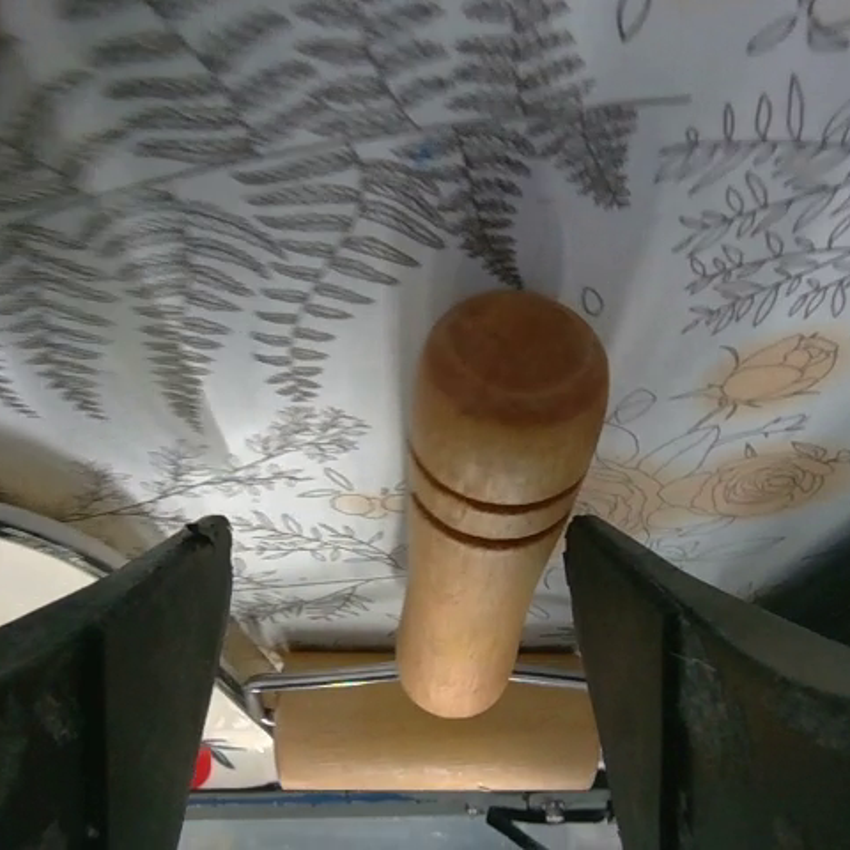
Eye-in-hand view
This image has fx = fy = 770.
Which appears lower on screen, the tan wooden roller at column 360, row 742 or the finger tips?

the tan wooden roller at column 360, row 742

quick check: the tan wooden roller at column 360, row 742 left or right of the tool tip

left

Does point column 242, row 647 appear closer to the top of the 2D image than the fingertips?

no

